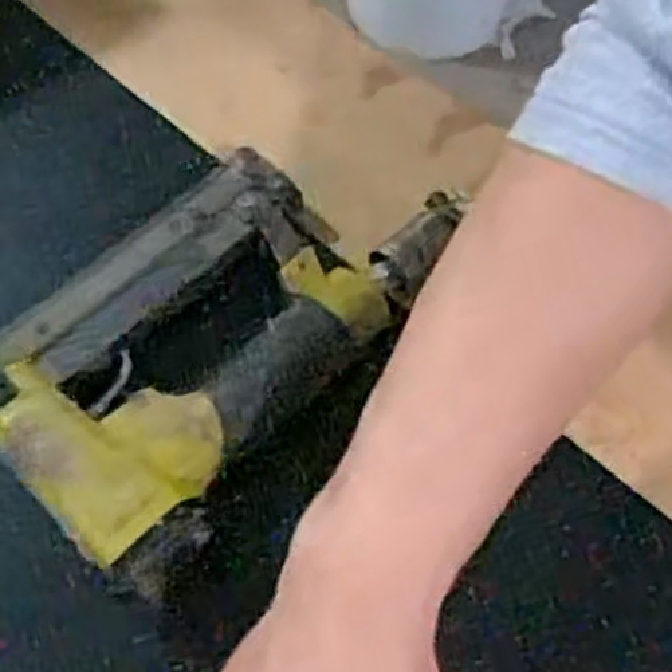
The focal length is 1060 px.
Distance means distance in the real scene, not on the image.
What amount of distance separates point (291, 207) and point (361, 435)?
6.41 inches

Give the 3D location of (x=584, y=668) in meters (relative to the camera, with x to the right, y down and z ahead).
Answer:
(0.098, 0.131, 0.425)

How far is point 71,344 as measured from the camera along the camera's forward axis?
0.466 meters

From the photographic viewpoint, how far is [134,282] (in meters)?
0.481

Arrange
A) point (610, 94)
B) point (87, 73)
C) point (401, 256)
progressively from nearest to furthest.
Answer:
point (610, 94) → point (401, 256) → point (87, 73)

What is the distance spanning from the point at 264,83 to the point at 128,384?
0.666ft

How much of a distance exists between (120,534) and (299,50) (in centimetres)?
30.2

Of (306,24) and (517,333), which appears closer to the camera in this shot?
(517,333)

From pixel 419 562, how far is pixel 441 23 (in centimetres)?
141.1

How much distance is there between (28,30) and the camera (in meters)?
0.566

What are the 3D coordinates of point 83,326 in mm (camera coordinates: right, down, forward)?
(-113, -4, 470)

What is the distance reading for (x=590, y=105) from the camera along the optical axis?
0.353m

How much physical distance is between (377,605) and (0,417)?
0.590 feet

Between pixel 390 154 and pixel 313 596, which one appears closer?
pixel 313 596

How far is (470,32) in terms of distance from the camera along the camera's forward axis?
169.3 cm

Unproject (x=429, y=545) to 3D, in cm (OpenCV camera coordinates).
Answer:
(3.2, 7.2, 36.6)

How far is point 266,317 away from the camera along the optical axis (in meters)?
0.475

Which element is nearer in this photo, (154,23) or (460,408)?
(460,408)

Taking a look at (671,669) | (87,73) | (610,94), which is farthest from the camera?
(87,73)

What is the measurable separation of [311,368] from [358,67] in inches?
8.00

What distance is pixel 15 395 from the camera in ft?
1.453

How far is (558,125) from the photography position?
357 mm

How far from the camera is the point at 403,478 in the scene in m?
0.364
